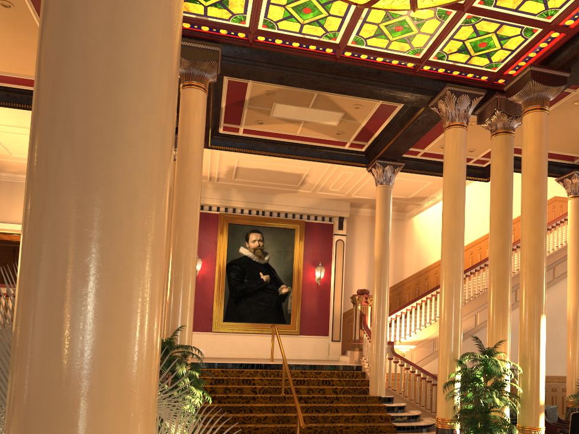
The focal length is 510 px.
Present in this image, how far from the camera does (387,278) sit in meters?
10.6

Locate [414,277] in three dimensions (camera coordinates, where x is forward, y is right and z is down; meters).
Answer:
(16.16, 4.03, 1.92)

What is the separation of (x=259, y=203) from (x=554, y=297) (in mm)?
8543

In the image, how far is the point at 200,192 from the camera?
7.20m

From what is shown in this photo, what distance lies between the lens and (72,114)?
1321 millimetres

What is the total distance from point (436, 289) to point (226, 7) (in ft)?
26.0

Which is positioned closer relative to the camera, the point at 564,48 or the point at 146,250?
the point at 146,250

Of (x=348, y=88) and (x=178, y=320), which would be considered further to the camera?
(x=348, y=88)

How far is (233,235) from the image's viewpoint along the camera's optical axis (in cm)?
1525

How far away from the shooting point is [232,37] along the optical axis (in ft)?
25.6

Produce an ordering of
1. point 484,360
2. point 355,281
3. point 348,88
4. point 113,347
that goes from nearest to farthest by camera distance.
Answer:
point 113,347 → point 484,360 → point 348,88 → point 355,281

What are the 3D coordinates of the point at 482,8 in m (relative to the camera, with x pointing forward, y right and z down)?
(6.77, 2.38, -2.57)

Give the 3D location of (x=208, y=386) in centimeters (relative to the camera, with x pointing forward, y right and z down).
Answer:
(970, -156, 328)

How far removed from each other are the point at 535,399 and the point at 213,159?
9156 mm

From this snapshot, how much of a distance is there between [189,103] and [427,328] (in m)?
7.68

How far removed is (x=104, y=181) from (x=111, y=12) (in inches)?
16.4

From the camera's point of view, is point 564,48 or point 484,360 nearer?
point 484,360

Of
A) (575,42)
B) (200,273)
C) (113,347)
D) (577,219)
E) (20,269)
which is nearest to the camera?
(113,347)

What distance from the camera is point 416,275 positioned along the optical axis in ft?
53.1

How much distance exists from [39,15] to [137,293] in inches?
299

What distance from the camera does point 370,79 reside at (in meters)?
8.18

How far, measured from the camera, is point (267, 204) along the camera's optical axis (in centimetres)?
1527

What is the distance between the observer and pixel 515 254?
16357mm
